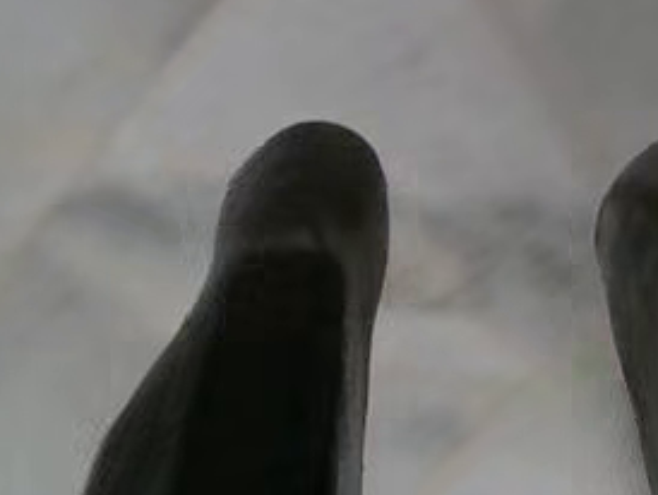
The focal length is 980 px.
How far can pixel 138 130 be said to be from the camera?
0.697 m

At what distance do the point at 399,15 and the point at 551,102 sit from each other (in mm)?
116

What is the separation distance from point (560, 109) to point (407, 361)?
19.6 cm

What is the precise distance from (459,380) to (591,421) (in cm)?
9.0

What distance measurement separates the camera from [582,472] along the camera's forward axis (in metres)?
0.643

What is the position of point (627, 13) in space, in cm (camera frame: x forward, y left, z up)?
(60.6, -19.4, 15.2)

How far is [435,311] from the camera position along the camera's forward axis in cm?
65.1

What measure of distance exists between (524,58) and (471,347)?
19.4 cm

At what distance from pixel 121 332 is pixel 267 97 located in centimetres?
19.5

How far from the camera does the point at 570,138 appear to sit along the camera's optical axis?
62.2 cm

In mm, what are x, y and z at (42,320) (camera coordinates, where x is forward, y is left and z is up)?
(733, 206, -51)

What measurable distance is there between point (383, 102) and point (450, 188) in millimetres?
73

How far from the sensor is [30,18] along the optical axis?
752mm

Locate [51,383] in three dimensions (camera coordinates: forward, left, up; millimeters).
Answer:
(733, 198, -96)

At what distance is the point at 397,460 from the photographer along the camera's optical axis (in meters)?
0.667

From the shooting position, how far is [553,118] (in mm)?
623

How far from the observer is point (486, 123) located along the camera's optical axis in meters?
0.632

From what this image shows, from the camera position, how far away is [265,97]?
2.173ft
